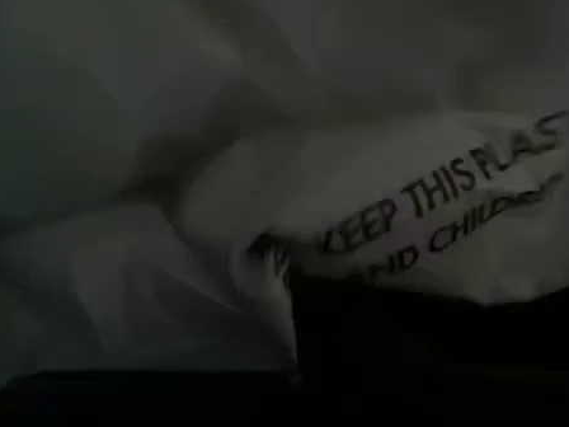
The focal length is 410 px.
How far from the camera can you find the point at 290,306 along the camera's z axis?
0.081 metres

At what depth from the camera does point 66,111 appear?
0.354 feet

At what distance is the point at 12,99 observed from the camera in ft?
0.346

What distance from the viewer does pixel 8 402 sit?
34 mm

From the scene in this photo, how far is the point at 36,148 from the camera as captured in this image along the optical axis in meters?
0.107
